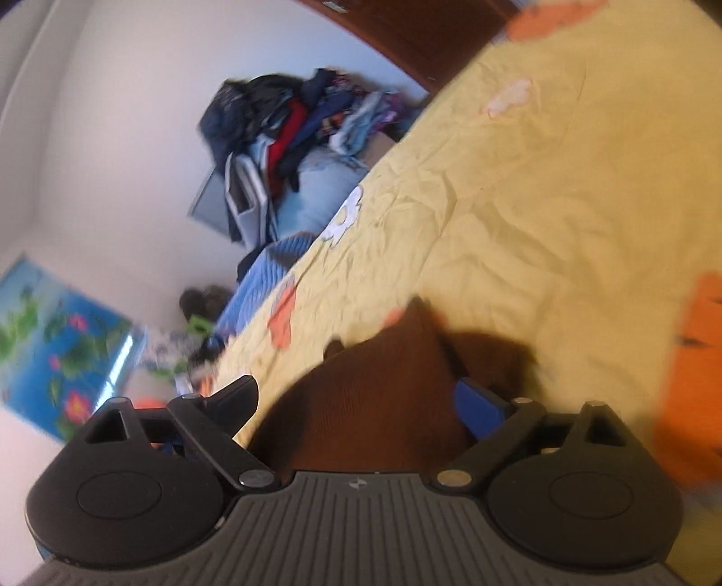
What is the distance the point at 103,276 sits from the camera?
2.405 meters

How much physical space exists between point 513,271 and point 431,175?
0.564 ft

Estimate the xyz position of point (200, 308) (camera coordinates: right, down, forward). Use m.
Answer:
(-1.366, 0.056, 2.694)

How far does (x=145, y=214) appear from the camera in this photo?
7.499ft

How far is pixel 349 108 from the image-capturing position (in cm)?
163.3

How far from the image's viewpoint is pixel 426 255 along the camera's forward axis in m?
0.261

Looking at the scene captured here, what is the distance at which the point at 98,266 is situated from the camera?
242.4 centimetres

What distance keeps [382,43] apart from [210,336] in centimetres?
193.4

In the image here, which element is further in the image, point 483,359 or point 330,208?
point 330,208

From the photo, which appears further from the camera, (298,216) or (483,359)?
(298,216)

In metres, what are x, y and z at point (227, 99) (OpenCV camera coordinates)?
(-0.780, -1.214, 1.634)

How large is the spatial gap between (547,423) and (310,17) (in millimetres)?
2323

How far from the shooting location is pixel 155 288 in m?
2.745

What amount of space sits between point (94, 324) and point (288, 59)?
2.457 metres

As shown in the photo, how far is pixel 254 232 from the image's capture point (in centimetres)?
184.8

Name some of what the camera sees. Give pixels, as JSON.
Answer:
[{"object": "garment", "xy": [375, 388]}]

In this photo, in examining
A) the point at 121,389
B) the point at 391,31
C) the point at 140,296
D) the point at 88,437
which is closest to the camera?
the point at 88,437

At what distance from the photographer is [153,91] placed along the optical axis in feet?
5.514
